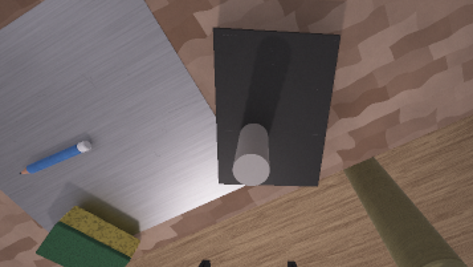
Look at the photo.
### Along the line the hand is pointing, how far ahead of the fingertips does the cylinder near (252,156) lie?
9.2 cm

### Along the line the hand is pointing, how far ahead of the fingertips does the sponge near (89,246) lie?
14.2 cm

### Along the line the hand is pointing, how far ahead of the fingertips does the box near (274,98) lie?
16.4 cm

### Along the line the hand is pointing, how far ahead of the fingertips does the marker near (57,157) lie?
16.7 cm

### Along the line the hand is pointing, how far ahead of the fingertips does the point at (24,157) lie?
17.6 cm

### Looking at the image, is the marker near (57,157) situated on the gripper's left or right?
left

